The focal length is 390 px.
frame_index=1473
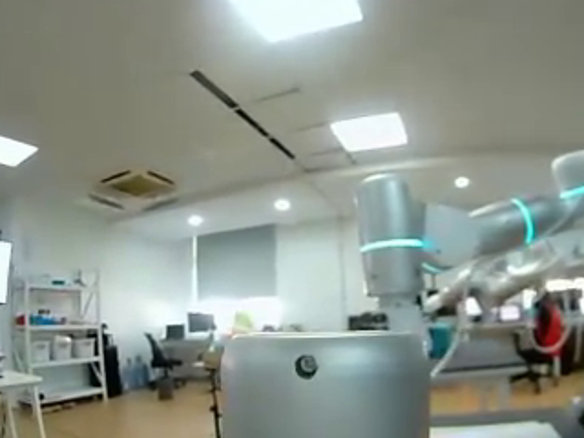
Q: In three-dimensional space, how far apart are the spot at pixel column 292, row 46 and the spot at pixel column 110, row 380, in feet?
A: About 14.8 feet
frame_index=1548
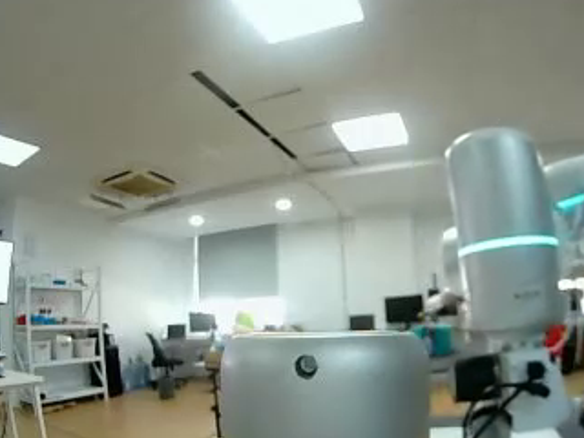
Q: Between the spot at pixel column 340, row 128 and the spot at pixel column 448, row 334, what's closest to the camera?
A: The spot at pixel column 448, row 334
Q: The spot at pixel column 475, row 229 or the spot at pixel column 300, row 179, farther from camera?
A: The spot at pixel column 300, row 179
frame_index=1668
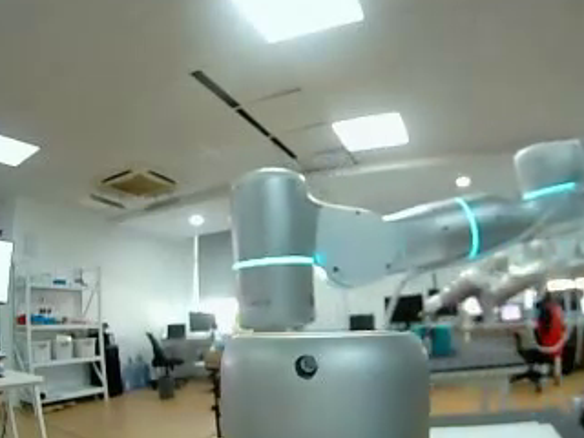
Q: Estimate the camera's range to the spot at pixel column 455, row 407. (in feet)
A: About 9.0 feet
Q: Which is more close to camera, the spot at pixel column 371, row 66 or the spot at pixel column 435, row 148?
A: The spot at pixel column 371, row 66
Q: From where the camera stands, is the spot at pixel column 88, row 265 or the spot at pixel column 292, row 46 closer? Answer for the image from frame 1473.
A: The spot at pixel column 292, row 46
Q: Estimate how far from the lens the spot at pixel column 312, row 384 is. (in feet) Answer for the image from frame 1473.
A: About 0.2 feet
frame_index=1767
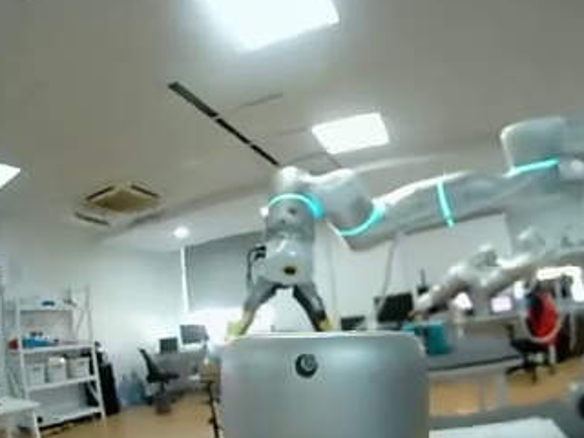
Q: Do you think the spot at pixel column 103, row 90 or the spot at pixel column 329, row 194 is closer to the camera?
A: The spot at pixel column 329, row 194
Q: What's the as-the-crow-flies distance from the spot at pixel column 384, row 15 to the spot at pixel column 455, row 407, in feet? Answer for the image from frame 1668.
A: About 9.9 feet
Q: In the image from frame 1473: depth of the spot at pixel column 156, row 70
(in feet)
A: About 7.9 feet
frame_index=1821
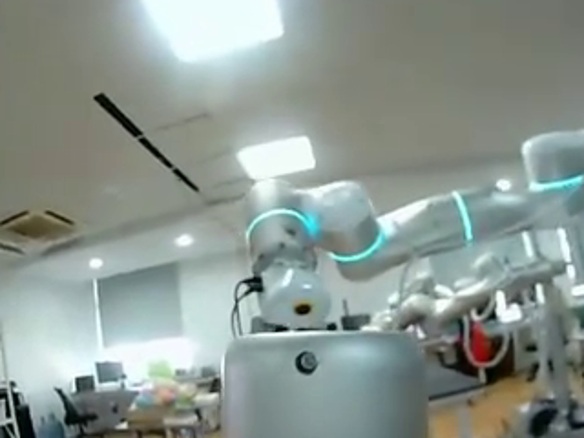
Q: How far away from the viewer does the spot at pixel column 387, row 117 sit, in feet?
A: About 10.0 feet
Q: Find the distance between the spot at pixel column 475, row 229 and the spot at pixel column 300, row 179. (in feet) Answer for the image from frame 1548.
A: About 13.7 feet
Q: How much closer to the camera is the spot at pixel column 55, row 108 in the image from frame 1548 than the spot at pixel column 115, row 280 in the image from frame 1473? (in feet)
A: 8.0 feet
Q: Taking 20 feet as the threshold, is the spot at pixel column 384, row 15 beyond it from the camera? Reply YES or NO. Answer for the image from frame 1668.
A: NO
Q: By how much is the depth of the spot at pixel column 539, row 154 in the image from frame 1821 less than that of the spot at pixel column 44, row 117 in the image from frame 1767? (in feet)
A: 6.1 feet
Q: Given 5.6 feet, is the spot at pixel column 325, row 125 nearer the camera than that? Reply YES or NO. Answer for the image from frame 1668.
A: NO
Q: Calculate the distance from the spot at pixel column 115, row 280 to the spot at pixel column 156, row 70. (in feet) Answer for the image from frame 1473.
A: About 11.6 feet
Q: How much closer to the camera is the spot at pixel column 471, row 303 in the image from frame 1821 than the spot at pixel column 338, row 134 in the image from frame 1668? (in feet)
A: 6.5 feet
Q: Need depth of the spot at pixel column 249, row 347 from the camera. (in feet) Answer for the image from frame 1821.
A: About 0.3 feet
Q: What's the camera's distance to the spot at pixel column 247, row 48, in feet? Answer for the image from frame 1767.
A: About 7.1 feet
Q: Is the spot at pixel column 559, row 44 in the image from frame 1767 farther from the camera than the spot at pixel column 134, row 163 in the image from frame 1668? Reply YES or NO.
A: NO
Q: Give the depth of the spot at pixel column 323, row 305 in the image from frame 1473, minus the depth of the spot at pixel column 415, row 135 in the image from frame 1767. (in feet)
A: 4.4 feet
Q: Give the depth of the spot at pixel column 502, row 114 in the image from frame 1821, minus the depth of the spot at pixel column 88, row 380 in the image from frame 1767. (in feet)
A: -3.4 feet
